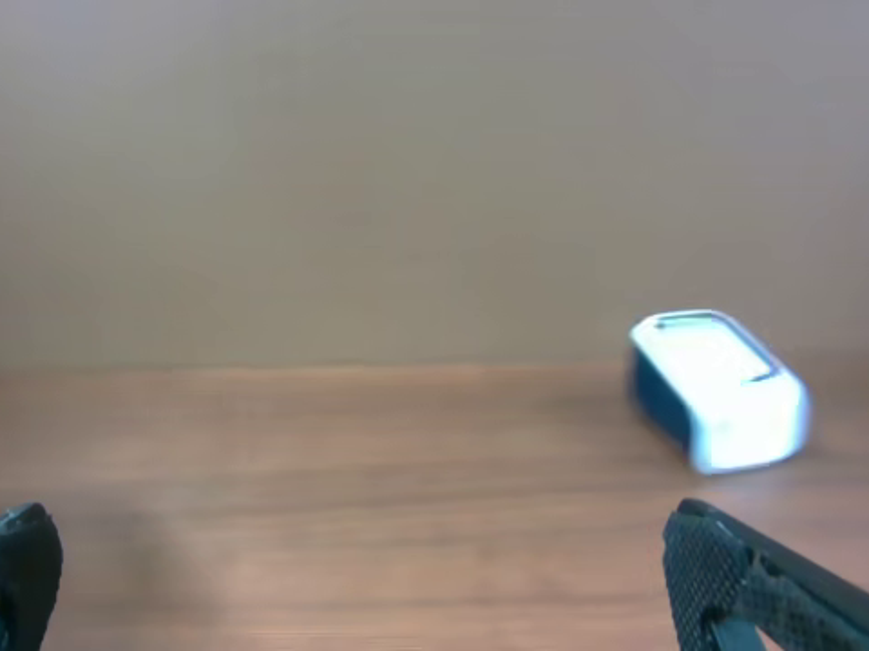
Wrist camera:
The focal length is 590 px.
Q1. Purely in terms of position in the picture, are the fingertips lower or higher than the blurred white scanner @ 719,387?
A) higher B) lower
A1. B

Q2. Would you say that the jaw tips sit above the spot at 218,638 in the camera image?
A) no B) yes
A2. B

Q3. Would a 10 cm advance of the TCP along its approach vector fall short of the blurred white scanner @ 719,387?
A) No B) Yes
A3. B

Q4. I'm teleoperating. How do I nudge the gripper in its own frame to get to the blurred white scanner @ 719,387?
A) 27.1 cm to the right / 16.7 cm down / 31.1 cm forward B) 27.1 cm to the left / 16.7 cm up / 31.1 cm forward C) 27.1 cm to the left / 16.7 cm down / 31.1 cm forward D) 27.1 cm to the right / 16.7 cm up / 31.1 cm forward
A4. A

